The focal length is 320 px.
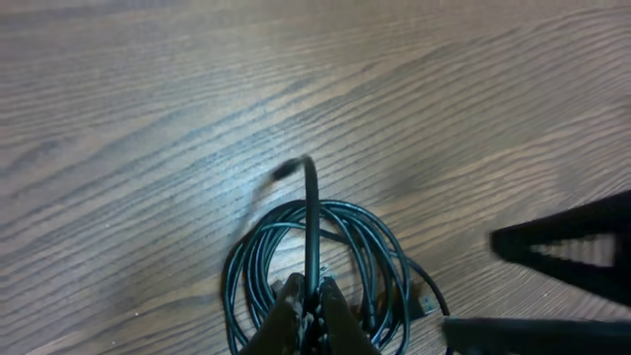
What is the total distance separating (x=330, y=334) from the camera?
0.06m

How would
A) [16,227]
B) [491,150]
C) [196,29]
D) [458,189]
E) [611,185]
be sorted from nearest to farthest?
[16,227] < [196,29] < [458,189] < [491,150] < [611,185]

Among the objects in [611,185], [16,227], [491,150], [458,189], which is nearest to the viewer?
[16,227]

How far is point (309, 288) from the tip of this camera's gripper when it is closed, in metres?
0.002

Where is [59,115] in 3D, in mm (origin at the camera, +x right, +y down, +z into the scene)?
(-169, -41, 209)

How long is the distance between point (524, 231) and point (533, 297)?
158 mm

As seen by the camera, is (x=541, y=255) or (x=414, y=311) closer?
(x=541, y=255)

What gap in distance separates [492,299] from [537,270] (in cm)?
10.6

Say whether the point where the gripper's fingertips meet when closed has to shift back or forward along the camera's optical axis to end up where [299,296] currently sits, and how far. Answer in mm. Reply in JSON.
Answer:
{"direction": "back", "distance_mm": 18}

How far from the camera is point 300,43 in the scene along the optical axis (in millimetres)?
273

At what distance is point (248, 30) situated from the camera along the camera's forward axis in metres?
0.26

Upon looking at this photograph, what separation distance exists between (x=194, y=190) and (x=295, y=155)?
7.9 centimetres

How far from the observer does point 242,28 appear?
26.0cm

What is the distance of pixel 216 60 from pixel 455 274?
0.873 feet

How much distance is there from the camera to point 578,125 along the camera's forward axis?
361 millimetres

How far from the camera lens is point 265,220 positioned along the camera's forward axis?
0.23 meters

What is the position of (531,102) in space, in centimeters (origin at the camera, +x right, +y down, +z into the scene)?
(23.5, -8.3, 34.6)

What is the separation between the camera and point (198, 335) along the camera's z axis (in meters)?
0.21

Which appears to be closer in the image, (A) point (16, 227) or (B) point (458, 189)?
(A) point (16, 227)

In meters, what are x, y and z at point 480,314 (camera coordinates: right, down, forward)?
(0.142, 0.118, 0.276)

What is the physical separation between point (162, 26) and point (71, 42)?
0.06m

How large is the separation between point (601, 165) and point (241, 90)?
1.321ft

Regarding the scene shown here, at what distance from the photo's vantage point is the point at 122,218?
0.21 metres

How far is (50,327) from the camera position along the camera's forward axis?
18.6 cm

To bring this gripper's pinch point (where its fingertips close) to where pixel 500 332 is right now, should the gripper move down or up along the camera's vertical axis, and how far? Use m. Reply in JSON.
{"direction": "down", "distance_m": 0.029}

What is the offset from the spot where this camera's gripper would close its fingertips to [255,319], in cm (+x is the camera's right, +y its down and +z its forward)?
(-4.1, 6.3, 12.3)
